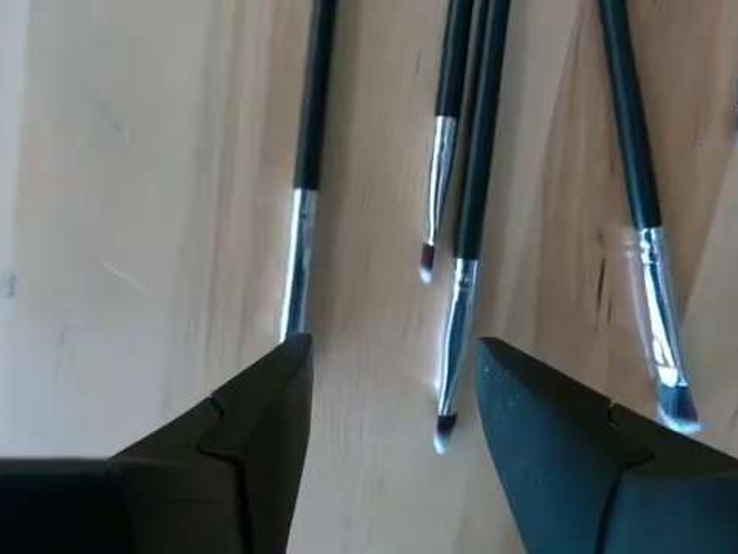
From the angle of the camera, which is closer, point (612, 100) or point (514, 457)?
point (514, 457)

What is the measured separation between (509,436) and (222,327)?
0.256ft

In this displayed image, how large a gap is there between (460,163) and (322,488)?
0.094 meters

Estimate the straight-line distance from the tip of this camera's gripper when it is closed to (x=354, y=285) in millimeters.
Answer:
27

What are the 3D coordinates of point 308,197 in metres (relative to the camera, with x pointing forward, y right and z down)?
(0.124, -0.015, -0.020)

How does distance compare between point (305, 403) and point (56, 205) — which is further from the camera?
point (56, 205)

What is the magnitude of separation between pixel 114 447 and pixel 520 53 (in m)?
0.148

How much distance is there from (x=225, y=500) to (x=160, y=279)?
0.090 meters

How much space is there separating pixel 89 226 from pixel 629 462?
0.425 feet

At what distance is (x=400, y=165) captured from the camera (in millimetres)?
123

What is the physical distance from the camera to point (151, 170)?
0.411ft

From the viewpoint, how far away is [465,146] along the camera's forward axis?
122mm

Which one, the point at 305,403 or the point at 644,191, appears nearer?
the point at 305,403

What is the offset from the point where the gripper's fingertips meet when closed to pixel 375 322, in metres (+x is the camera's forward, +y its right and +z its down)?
(0.019, -0.004, -0.008)

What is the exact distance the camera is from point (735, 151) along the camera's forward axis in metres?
0.121

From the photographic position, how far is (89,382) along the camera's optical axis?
0.134m

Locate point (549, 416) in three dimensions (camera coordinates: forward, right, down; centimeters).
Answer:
(7.4, 2.7, 2.1)

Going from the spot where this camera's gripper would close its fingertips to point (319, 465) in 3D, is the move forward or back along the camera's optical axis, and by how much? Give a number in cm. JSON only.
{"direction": "forward", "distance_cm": 2.5}

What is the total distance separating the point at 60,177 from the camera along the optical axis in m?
0.126

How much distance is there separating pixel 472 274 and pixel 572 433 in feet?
0.198

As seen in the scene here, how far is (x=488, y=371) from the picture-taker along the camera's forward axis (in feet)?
0.316

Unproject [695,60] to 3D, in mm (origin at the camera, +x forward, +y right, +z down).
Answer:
(118, 76, -50)

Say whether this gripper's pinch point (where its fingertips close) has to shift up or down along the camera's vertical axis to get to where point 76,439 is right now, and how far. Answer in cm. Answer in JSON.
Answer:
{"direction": "down", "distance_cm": 2.6}

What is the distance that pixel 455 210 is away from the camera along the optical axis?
0.124 meters

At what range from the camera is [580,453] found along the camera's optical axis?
6.7 cm
